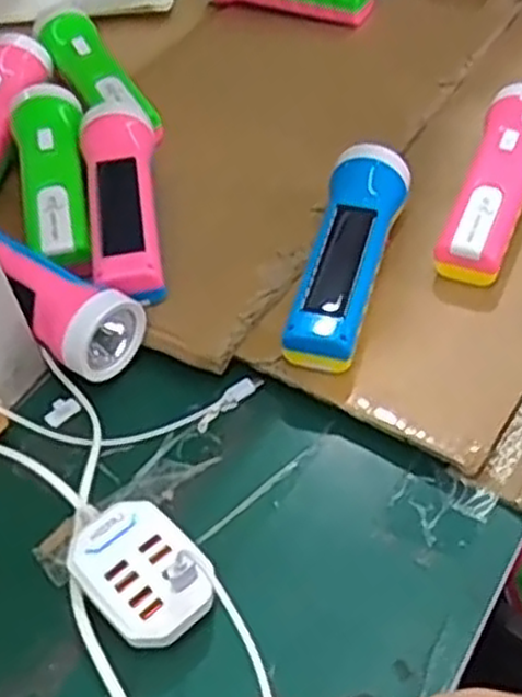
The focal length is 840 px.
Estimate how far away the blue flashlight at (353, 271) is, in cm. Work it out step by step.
Edges: (382, 146), (308, 368)
True span ~ 15.0 cm
Span in the image = sqrt((382 - 308)**2 + (368 - 146)**2) = 234 px
Depth = focal length * true span / span in the image = 840 * 15.0 / 234 = 53.8 cm
